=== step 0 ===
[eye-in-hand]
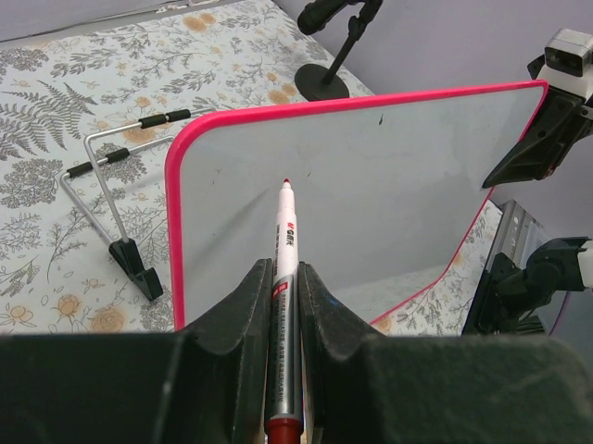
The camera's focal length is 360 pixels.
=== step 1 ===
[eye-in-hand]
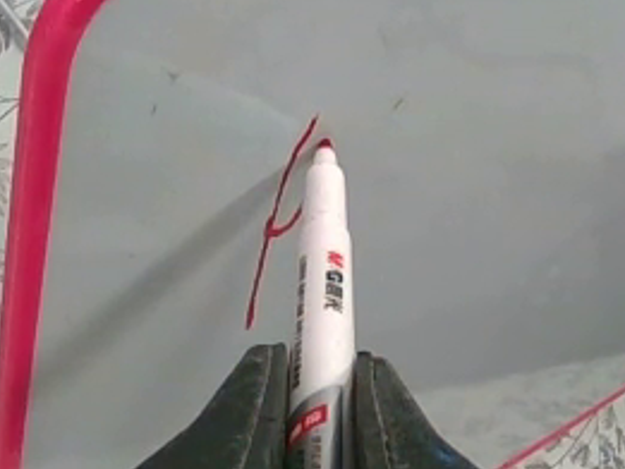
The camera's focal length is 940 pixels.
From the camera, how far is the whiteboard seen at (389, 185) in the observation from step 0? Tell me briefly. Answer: Approximately 29.7 cm.
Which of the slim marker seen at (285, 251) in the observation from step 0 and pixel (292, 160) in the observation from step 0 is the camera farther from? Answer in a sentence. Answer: It would be pixel (292, 160) in the observation from step 0.
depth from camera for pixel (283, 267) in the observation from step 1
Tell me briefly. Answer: Approximately 22.2 cm.
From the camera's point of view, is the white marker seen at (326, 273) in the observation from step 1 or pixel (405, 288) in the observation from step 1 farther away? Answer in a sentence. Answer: That would be pixel (405, 288) in the observation from step 1.
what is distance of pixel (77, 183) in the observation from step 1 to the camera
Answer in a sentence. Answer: I'd estimate 15.9 cm.
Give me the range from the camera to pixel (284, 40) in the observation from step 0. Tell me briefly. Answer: About 74.3 cm.
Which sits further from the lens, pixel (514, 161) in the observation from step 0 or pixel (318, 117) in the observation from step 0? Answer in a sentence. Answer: I think pixel (514, 161) in the observation from step 0.
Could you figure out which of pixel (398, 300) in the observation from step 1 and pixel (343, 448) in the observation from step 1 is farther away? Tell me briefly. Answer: Pixel (398, 300) in the observation from step 1, I'd say.
